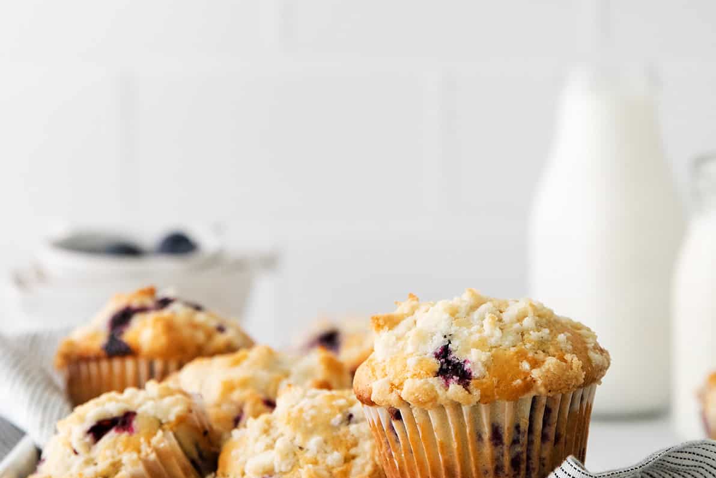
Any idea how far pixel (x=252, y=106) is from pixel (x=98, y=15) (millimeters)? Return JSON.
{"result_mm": 110}
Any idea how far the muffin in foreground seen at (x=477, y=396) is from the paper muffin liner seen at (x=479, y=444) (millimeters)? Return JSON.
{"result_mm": 18}
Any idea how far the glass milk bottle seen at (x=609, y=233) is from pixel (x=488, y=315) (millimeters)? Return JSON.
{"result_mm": 292}
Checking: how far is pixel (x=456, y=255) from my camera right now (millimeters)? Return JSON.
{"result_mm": 1402}
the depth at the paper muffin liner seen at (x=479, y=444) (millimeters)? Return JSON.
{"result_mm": 694}
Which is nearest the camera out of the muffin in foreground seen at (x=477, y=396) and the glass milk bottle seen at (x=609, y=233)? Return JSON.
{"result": "muffin in foreground"}
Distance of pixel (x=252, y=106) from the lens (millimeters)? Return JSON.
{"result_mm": 1388}
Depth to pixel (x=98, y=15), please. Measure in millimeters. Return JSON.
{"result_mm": 1383}
